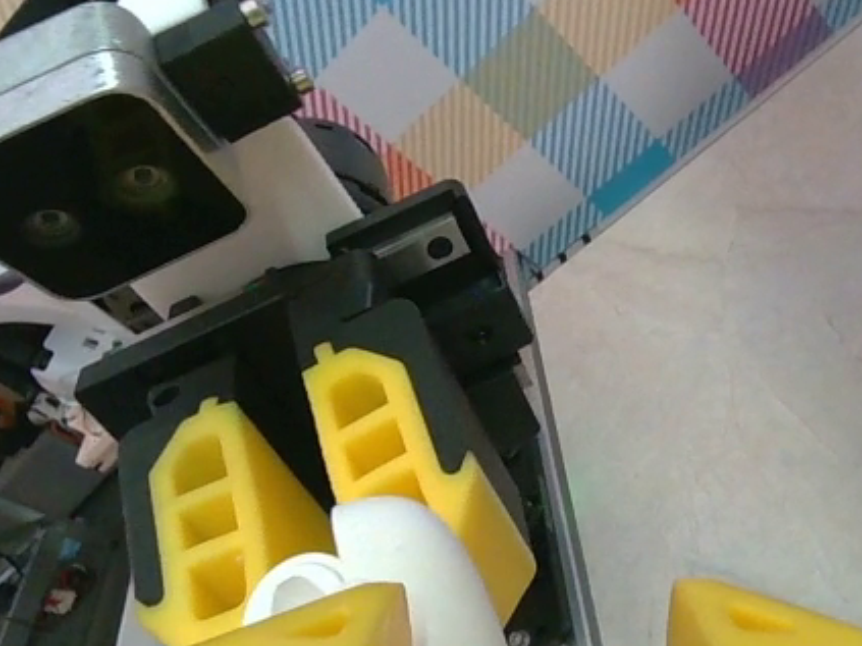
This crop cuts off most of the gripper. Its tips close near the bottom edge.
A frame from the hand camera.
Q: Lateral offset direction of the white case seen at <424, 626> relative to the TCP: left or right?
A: left
